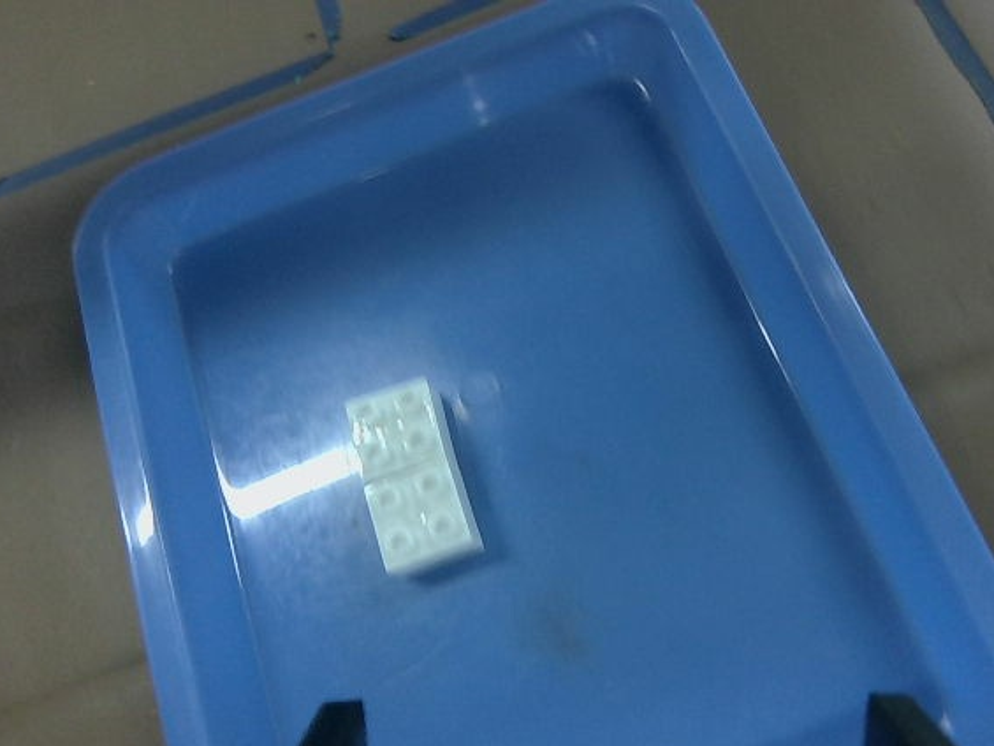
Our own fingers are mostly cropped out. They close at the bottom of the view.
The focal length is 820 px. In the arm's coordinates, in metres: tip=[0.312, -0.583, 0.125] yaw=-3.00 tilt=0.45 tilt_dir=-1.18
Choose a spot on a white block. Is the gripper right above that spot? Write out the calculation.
White block: at (416, 497)
Where the gripper would land: (633, 709)
Gap right in the picture ≈ -0.073 m
Gap up in the picture ≈ 0.071 m
Picture right, in the arm's axes = (cos(yaw), sin(yaw)) = (cos(-3.00), sin(-3.00)) = (-0.990, -0.141)
Picture up, in the arm's axes = (-sin(yaw), cos(yaw)) = (0.141, -0.990)
Move = gap right × picture right + gap up × picture up = -0.073 × (-0.990, -0.141) + 0.071 × (0.141, -0.990) = (0.082, -0.060) m
Target = tip + move = (0.312, -0.583) + (0.082, -0.060) = (0.394, -0.643) m
Length of the move = √(0.082² + (-0.060)²) = 0.102 m
Lined up (within 0.02 m)? 0.102 ≥ 0.02, so no
